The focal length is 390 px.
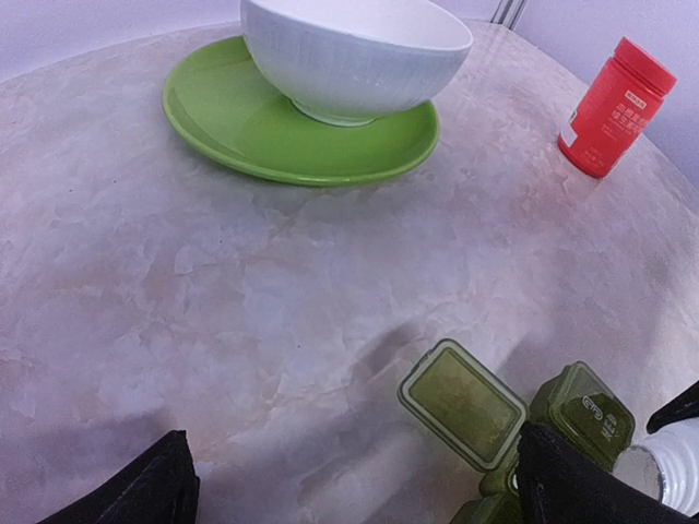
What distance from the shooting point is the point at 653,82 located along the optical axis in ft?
0.61

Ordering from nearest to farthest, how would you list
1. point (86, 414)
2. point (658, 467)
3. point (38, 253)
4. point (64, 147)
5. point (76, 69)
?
point (658, 467) → point (86, 414) → point (38, 253) → point (64, 147) → point (76, 69)

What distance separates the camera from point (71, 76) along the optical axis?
0.615 ft

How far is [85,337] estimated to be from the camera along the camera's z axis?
0.11m

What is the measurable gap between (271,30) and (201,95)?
6.4 centimetres

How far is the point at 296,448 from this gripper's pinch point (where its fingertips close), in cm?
2.3

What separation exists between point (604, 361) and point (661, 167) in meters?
0.35

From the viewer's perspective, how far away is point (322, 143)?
0.19 meters

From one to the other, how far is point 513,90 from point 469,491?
1.106 feet

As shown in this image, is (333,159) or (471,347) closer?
(471,347)

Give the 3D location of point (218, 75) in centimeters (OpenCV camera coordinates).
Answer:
(-7.6, -10.7, 19.5)

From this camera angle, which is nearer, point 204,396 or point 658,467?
point 658,467

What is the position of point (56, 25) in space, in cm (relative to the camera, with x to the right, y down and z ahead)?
(-23.0, -18.6, 19.8)

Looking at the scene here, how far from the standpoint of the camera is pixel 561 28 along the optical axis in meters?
0.48

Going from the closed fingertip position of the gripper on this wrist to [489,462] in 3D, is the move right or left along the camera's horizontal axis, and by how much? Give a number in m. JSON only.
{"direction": "right", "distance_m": 0.040}

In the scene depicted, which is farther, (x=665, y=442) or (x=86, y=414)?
(x=86, y=414)

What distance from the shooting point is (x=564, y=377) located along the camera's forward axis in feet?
0.39

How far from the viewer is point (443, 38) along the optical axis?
0.603ft

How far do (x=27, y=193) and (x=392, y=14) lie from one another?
221mm

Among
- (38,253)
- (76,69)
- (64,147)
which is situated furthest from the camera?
(76,69)

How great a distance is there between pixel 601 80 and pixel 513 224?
0.15 metres

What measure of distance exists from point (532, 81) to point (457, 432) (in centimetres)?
38.9

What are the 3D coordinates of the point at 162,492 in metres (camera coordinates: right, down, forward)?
(-0.046, 0.056, 0.075)

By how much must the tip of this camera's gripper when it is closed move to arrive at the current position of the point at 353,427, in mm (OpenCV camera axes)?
(0, 2, 22)

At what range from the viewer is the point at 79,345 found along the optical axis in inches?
4.20

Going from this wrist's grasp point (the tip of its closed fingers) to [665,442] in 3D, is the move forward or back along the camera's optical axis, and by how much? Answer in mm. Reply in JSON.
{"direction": "back", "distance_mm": 20}

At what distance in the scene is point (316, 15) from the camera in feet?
0.63
